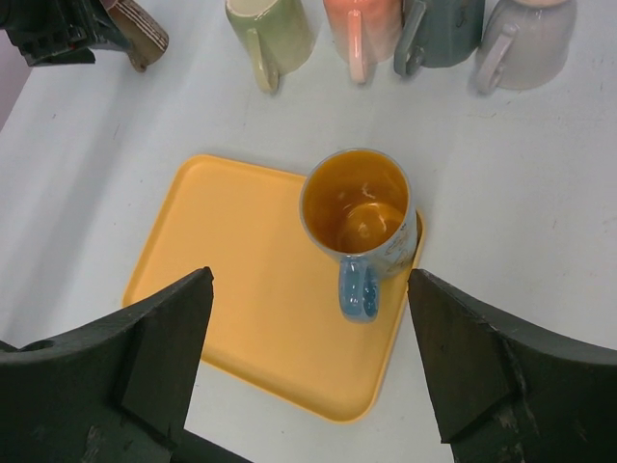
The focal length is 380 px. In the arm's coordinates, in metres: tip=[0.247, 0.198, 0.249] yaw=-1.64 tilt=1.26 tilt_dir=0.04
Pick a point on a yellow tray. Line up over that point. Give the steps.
Yellow tray: at (280, 333)
Going straight down, the gripper lands at: (389, 331)
Gap right in the picture ≈ -0.110 m
Gap up in the picture ≈ 0.002 m
Picture right, in the arm's axes = (cos(yaw), sin(yaw)) = (cos(-1.64), sin(-1.64)) = (-0.069, -0.998)
Picture up, in the arm's axes = (-sin(yaw), cos(yaw)) = (0.998, -0.069)
Move = gap right × picture right + gap up × picture up = -0.110 × (-0.069, -0.998) + 0.002 × (0.998, -0.069) = (0.010, 0.110) m
Goal = tip + move = (0.247, 0.198) + (0.010, 0.110) = (0.257, 0.308) m
Length of the move = √(0.010² + 0.110²) = 0.110 m
Already lined up (within 0.02 m)? 0.110 ≥ 0.02, so no
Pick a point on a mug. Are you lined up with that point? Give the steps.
Mug: at (273, 29)
Going straight down, the gripper lands at: (389, 331)
Gap right in the picture ≈ -0.095 m
Gap up in the picture ≈ 0.325 m
Picture right, in the arm's axes = (cos(yaw), sin(yaw)) = (cos(-1.64), sin(-1.64)) = (-0.069, -0.998)
Picture up, in the arm's axes = (-sin(yaw), cos(yaw)) = (0.998, -0.069)
Move = gap right × picture right + gap up × picture up = -0.095 × (-0.069, -0.998) + 0.325 × (0.998, -0.069) = (0.331, 0.072) m
Goal = tip + move = (0.247, 0.198) + (0.331, 0.072) = (0.578, 0.270) m
Length of the move = √(0.331² + 0.072²) = 0.339 m
Lined up (within 0.02 m)? 0.339 ≥ 0.02, so no
